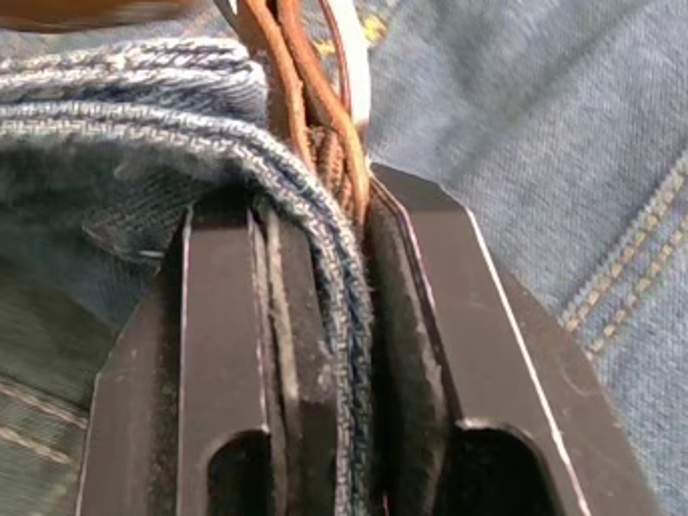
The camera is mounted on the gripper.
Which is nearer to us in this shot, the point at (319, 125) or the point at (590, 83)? The point at (319, 125)
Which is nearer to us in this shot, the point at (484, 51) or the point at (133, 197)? The point at (133, 197)
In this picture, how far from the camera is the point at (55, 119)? 0.076 m
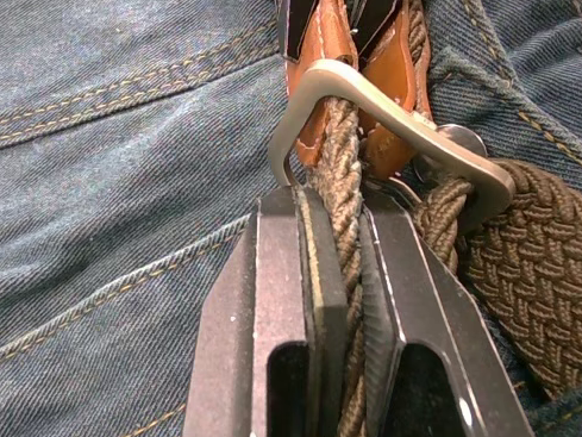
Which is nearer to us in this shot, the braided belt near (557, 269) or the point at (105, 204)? The braided belt near (557, 269)
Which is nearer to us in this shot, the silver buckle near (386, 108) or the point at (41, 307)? The silver buckle near (386, 108)
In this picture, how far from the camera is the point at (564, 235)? 0.081 m
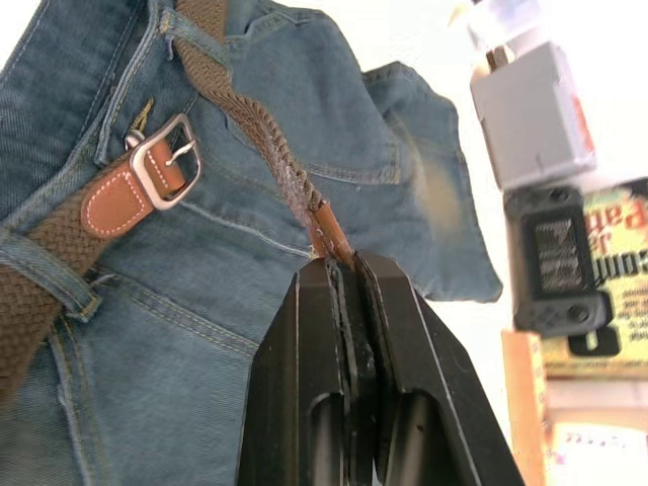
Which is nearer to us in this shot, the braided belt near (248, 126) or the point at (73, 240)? The braided belt near (248, 126)
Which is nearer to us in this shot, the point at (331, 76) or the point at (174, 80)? The point at (174, 80)
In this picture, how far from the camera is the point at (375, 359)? 0.064 m
